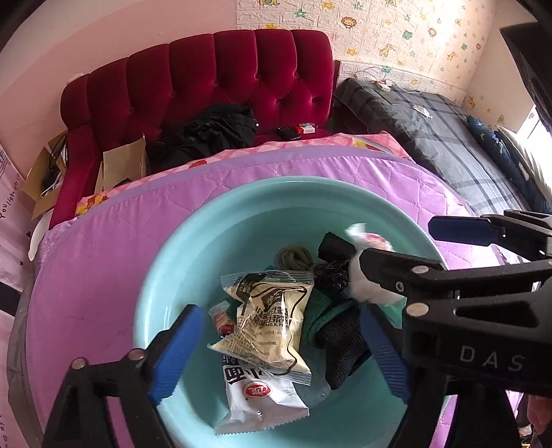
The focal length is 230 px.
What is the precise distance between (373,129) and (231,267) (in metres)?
1.05

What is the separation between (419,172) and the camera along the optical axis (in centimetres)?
36.0

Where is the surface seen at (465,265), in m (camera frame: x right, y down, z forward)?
(0.294, 0.056, 0.259)

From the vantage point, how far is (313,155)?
0.37 meters

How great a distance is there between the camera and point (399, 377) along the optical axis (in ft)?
0.20

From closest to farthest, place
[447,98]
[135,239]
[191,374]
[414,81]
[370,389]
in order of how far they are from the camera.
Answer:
[191,374], [370,389], [135,239], [414,81], [447,98]

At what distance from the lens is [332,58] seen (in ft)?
2.77

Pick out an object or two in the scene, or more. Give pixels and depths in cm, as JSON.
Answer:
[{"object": "little red wrapped sweet", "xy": [223, 319], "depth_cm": 16.9}, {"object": "beige milk powder packet", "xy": [269, 323], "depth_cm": 14.9}, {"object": "dark knitted cloth", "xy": [343, 352], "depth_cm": 14.1}, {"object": "white snack packet", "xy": [262, 400], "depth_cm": 11.7}, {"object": "big teal basin", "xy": [165, 286], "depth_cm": 16.0}]

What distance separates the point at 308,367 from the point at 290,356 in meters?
0.02

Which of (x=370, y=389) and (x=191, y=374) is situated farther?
(x=370, y=389)

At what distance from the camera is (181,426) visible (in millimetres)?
95

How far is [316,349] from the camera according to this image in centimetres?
15.7

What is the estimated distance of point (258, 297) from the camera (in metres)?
0.16

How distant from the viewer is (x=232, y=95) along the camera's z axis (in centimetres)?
83.9

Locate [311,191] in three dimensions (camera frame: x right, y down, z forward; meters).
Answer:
(0.033, -0.031, 0.213)

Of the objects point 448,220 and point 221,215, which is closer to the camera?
point 448,220

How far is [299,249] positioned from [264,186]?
7.9 centimetres

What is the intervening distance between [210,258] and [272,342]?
0.10 metres
